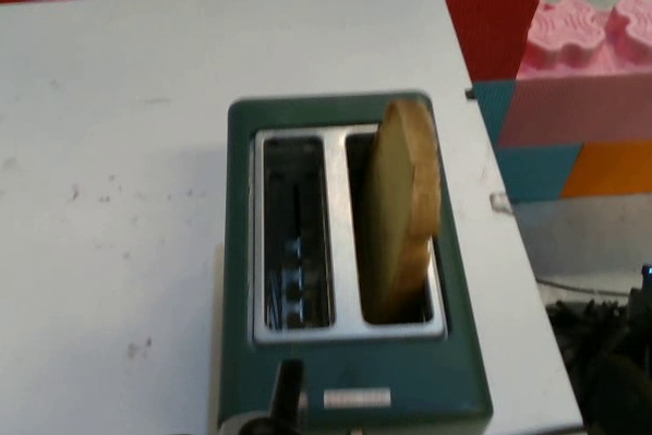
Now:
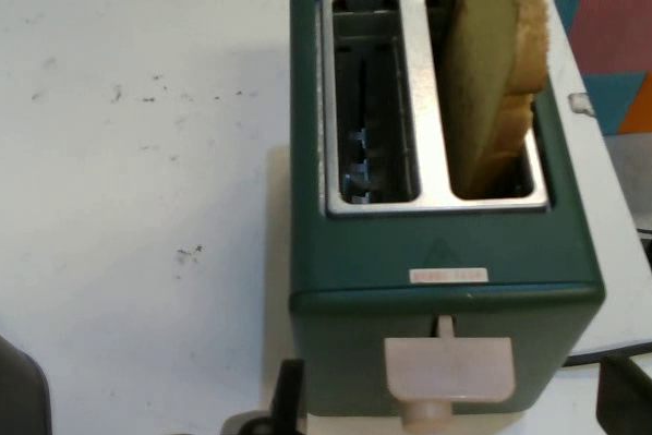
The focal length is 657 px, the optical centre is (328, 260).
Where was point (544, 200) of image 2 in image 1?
[442, 327]
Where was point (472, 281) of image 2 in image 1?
[377, 405]
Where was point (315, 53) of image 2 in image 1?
[248, 188]
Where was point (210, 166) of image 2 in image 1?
[162, 263]
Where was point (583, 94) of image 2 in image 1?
[503, 194]
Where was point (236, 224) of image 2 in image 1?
[184, 319]
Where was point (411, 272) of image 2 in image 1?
[325, 395]
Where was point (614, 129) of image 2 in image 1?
[556, 194]
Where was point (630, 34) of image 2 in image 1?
[563, 111]
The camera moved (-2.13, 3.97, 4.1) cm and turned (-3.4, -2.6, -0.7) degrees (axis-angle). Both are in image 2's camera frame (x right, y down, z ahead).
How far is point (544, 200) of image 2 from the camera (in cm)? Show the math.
Match in image 1: (442, 327)
Lens distortion: small
Corrected for the turn = (442, 327) rotated by (3.4, 2.6, 0.7) degrees = (472, 290)
Shift in y = 290 - 200 = 90 px
Pixels from centre = 290 - 260 = 30 px
Depth = (focal length * move down - pixels from centre * move ahead) / shift = (657 * 3.97 - 30 * 4.1) / 90 = (2608.29 - 123) / 90 = 2485.29 / 90 = 27.6 cm
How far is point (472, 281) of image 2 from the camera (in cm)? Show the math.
Match in image 1: (377, 405)
Lens distortion: small
Corrected for the turn = (377, 405) rotated by (3.4, 2.6, 0.7) degrees = (405, 366)
Shift in y = 366 - 281 = 85 px
Pixels from centre = 366 - 260 = 106 px
Depth = (focal length * move down - pixels from centre * move ahead) / shift = (657 * 3.97 - 106 * 4.1) / 85 = (2608.29 - 434.6) / 85 = 2173.69 / 85 = 25.6 cm
